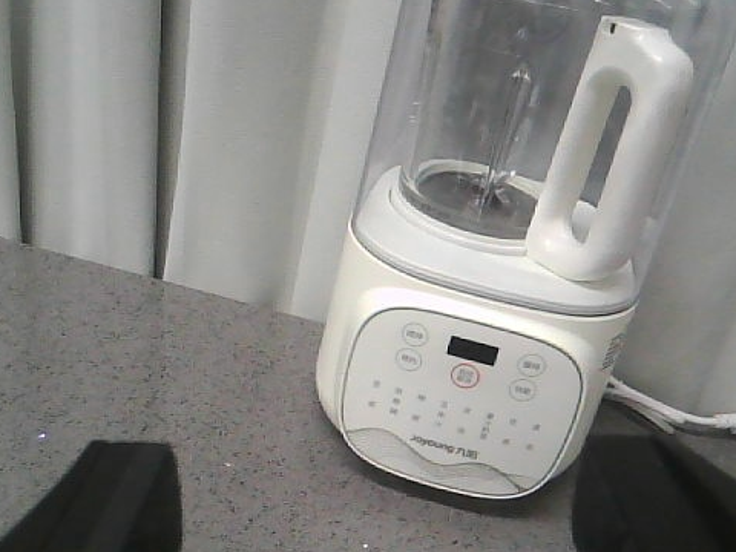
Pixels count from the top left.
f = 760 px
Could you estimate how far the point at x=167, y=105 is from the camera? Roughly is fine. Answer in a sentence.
It's 26 in away.
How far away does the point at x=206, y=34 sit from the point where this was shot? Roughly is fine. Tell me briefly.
Around 24 in.
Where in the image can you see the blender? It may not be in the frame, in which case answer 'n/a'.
x=489, y=361
